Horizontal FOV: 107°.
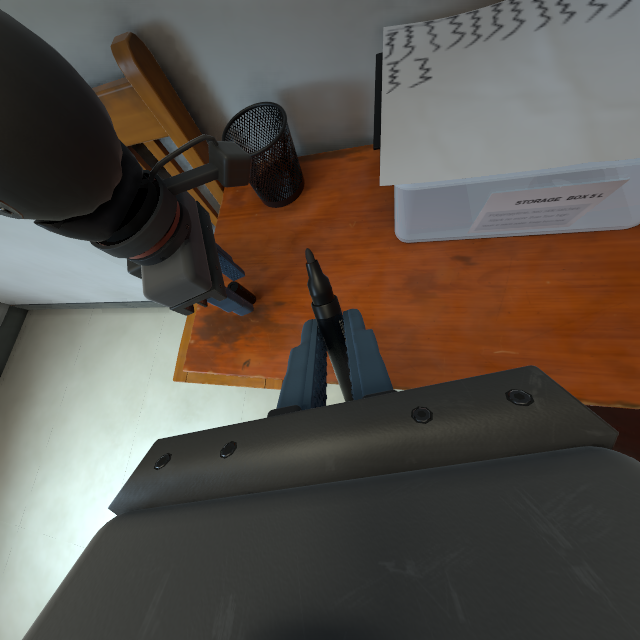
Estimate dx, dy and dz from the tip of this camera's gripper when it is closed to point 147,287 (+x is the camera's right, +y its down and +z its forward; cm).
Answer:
(-14.6, -3.1, 3.2)

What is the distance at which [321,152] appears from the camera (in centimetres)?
41.3

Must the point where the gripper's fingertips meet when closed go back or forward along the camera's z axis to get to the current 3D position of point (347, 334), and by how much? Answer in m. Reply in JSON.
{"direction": "back", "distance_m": 0.032}

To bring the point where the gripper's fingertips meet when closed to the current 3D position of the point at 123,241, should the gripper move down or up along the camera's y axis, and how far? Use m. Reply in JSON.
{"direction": "up", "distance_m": 0.059}

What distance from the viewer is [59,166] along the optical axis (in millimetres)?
110

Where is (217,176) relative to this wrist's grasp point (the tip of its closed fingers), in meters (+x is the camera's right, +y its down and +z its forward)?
(-0.090, -0.117, 0.031)

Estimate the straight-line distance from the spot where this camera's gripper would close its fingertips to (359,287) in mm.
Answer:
173

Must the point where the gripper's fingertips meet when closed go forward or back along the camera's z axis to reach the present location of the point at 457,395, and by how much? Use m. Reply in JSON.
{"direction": "back", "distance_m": 0.096}

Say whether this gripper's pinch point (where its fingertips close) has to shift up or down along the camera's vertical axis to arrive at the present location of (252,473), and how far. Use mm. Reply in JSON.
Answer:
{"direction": "down", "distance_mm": 31}

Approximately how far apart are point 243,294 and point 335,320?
217 millimetres

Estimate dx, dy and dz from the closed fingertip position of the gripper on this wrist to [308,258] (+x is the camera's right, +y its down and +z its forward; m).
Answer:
(-0.015, -0.037, -0.030)

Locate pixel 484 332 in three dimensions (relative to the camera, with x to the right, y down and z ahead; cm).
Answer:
(18.5, 1.4, 26.3)

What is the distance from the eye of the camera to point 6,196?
0.355ft

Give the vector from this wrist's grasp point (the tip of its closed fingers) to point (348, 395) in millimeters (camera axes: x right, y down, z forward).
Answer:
(10, 46, 7)

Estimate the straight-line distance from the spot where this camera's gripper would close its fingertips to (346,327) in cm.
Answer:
2.6

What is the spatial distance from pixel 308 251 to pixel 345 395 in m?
0.099

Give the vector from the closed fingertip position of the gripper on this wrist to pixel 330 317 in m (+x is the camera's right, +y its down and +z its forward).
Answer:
(-0.003, -0.006, -0.021)

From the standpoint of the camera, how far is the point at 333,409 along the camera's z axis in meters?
0.064

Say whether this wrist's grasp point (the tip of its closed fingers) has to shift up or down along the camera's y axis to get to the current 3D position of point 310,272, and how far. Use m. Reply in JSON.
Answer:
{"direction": "up", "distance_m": 0.030}
